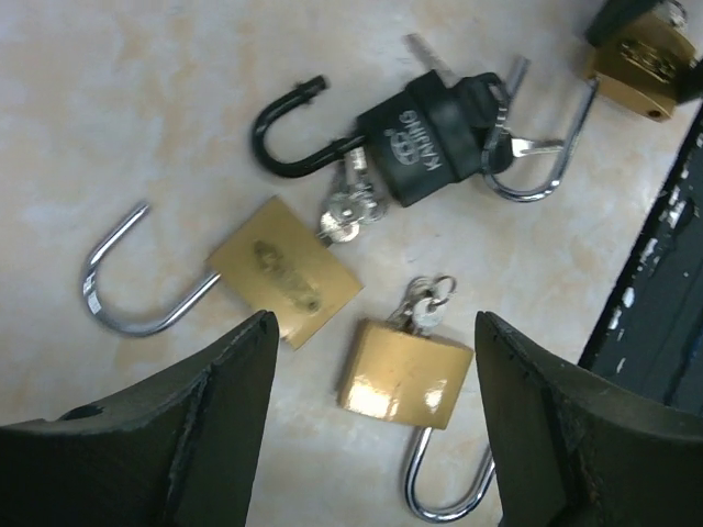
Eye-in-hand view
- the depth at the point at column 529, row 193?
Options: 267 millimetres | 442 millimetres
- 267 millimetres
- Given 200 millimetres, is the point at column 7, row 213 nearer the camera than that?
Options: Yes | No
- No
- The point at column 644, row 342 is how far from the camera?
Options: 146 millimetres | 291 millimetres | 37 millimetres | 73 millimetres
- 291 millimetres
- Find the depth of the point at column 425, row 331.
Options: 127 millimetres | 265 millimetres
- 265 millimetres
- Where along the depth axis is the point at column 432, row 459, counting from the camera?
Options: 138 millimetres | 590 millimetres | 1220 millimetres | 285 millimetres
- 285 millimetres
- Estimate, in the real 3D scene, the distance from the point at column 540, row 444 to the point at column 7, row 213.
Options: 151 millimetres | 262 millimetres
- 262 millimetres
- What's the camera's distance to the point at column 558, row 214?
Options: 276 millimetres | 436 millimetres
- 276 millimetres
